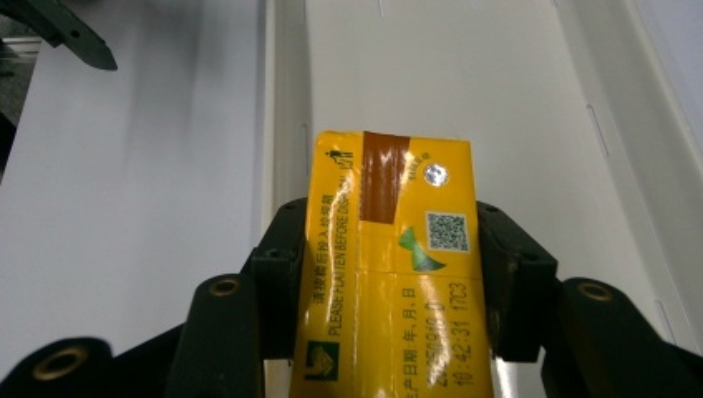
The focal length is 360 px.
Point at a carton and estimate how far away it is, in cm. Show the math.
Location: (390, 274)
Endpoints: (305, 264), (479, 264)
Apparent span = 479 - 305 = 174 px
Physical span ≈ 3.9 cm
Distance = focal length * physical span / apparent span = 360 * 3.9 / 174 = 8.1 cm
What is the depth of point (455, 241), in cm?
8.4
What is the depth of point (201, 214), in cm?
20.4
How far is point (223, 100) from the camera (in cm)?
23.3
